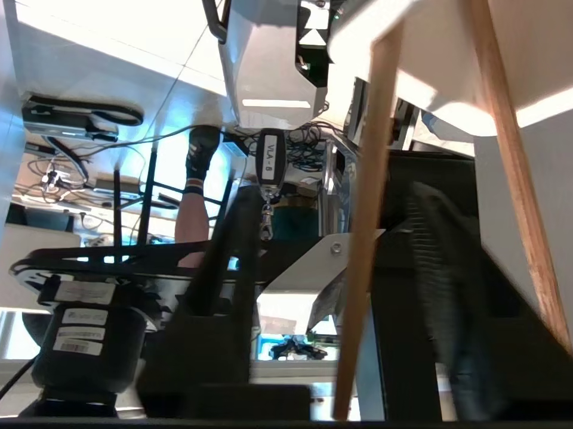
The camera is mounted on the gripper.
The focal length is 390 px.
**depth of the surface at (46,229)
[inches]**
86.8 inches

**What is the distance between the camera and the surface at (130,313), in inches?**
14.4 inches

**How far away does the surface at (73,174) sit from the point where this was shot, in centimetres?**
170.2 centimetres

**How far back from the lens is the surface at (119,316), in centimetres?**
36.0 centimetres

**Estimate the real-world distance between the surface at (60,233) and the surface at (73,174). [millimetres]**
701 millimetres

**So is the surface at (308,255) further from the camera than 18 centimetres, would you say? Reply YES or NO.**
YES

